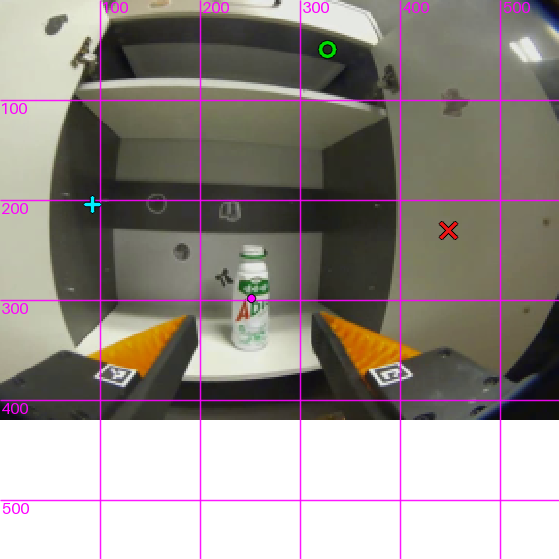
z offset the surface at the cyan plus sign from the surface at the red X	0.100 m
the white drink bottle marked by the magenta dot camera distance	0.345 m
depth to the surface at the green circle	0.373 m
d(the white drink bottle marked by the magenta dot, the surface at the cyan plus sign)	0.340 m
